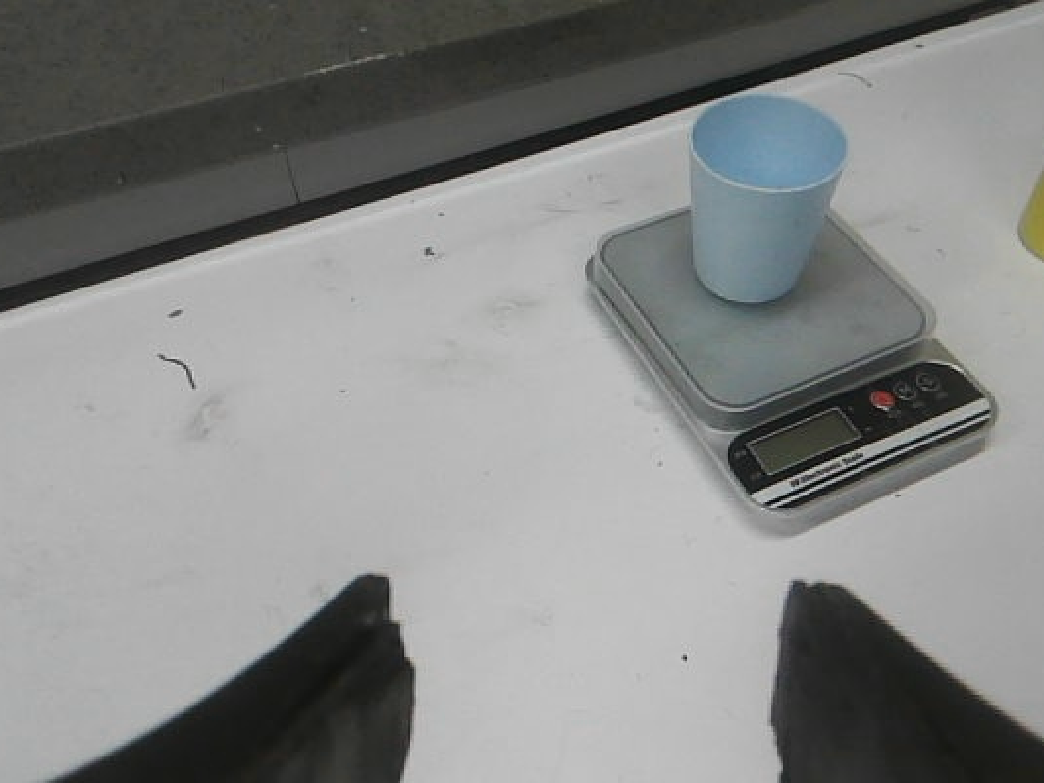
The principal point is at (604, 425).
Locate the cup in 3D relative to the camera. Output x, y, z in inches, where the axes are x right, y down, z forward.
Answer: [3.3, -5.4, 19.4]
